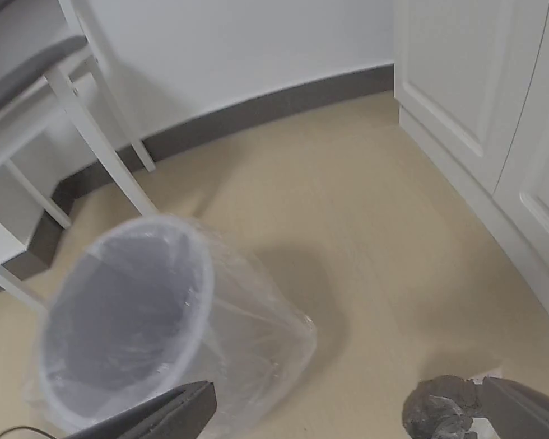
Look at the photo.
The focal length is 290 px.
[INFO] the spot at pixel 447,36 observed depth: 38.0 centimetres
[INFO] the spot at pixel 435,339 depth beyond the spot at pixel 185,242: 6.2 centimetres
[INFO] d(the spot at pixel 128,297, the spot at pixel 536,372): 59.0 centimetres
